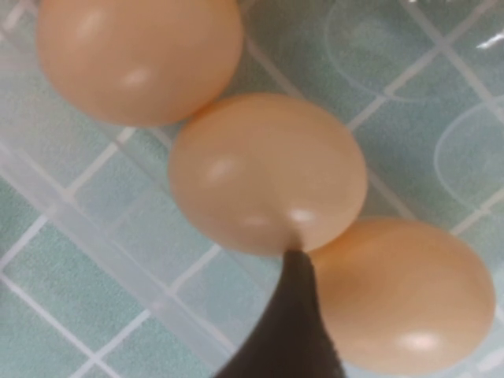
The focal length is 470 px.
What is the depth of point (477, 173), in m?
0.15
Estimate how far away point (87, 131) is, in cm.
15.3
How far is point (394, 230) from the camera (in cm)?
12.9
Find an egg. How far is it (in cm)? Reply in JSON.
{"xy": [134, 62], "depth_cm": 10.8}
